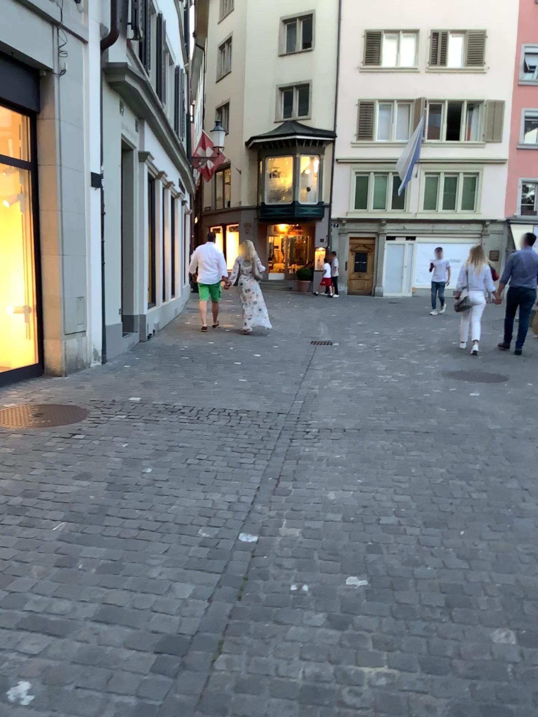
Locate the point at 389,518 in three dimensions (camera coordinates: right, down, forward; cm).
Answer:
(64, 88, 310)

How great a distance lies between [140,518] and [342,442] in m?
1.78

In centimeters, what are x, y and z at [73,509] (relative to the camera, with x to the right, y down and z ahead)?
(-102, 83, 310)

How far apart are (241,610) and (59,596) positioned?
0.72m

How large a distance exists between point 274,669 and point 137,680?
443 millimetres

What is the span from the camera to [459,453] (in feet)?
13.5

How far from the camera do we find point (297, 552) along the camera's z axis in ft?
9.05

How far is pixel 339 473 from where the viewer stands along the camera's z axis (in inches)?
148

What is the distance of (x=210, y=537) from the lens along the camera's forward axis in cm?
288

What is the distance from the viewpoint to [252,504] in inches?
130

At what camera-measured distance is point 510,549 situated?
275 cm

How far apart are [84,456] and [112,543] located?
1.26 m

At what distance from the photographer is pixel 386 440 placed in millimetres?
4418

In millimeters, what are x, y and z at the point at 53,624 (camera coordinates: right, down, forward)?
(-782, 999, 2160)

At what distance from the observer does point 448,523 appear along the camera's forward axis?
3.02m

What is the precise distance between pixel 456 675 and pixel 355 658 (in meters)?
0.33

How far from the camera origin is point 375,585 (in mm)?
2445
